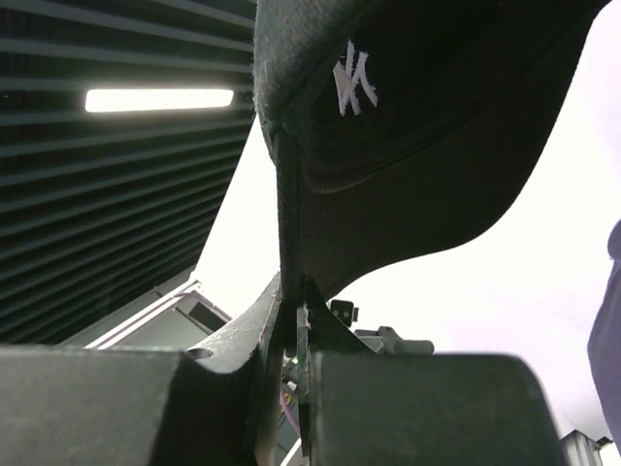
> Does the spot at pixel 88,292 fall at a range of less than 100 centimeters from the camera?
nope
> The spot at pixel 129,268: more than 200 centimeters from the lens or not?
yep
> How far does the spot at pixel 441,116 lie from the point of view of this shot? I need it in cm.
Somewhere near 18 centimeters.
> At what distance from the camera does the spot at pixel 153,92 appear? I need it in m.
It's 2.09 meters away.
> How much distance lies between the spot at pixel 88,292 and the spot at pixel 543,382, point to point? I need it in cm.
282 centimeters
